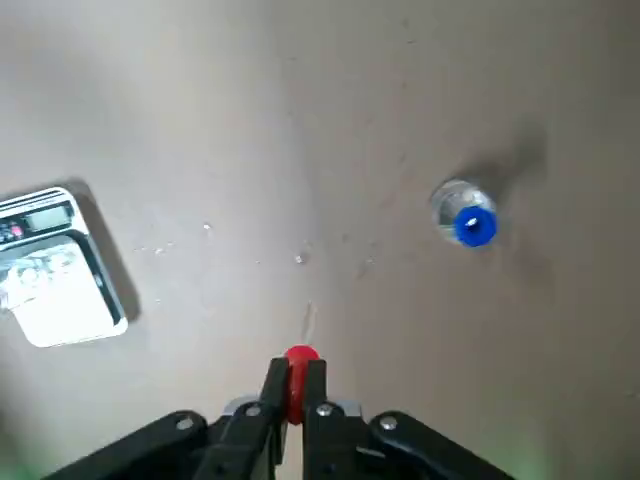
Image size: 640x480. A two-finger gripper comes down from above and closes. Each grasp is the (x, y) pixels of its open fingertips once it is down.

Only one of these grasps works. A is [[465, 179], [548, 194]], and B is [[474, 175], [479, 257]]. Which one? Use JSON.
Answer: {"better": "B", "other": "misses"}

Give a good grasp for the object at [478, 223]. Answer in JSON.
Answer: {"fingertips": [[438, 239], [495, 189]]}

